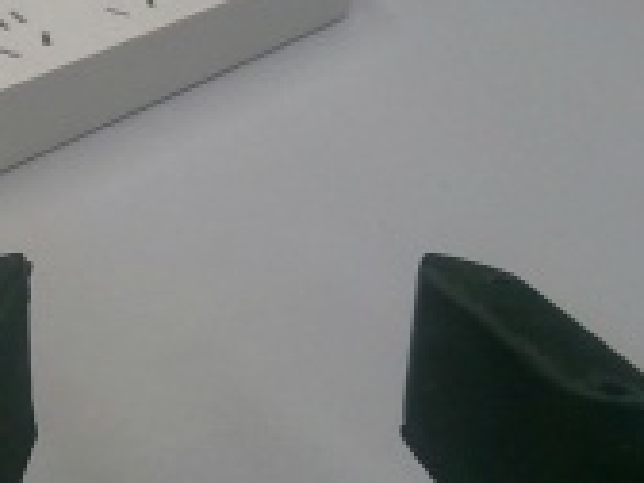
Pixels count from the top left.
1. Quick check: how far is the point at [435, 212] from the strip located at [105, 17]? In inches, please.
about 4.9 in
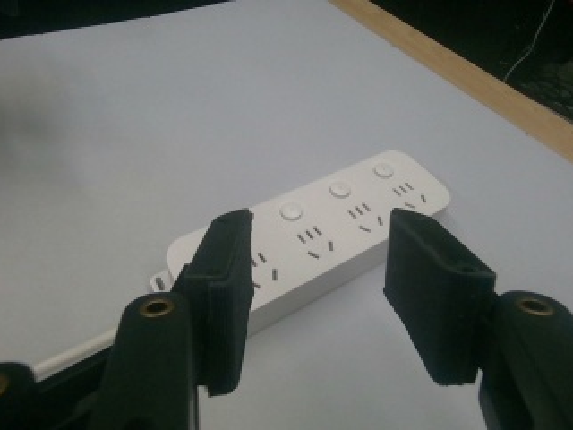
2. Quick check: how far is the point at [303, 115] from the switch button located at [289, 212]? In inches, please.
about 6.3 in
